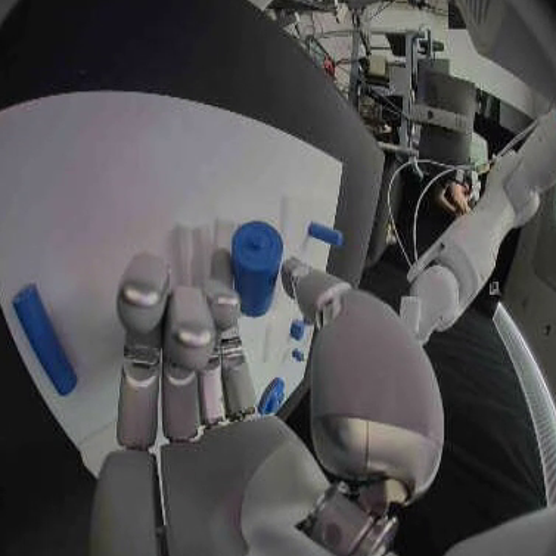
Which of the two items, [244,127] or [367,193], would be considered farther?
[367,193]

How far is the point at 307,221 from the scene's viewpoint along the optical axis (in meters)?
0.255

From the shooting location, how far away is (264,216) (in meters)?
0.187

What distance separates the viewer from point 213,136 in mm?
123

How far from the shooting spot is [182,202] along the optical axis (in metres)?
0.119

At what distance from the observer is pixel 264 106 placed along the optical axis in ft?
0.503

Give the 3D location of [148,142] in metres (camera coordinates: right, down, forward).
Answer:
(-0.072, -0.065, 0.090)

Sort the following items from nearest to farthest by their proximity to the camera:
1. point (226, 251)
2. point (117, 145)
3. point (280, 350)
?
point (117, 145)
point (226, 251)
point (280, 350)

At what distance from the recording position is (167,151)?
10.1cm

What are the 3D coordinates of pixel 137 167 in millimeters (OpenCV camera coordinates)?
(-77, -53, 89)

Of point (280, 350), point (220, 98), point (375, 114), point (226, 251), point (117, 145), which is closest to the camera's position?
point (117, 145)

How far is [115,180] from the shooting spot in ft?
0.265

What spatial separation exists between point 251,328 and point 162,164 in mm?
163

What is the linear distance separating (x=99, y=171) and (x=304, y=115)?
0.666 ft

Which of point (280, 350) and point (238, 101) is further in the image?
point (280, 350)

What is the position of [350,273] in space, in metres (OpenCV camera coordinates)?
(0.209, -0.013, 0.559)

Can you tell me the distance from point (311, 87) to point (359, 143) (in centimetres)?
20.6

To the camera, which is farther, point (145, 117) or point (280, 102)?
point (280, 102)

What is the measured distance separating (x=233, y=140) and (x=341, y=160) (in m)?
0.232

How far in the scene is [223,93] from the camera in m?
0.120

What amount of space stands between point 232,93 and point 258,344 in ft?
0.706

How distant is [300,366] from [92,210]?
415mm

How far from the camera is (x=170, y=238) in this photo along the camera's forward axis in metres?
0.118
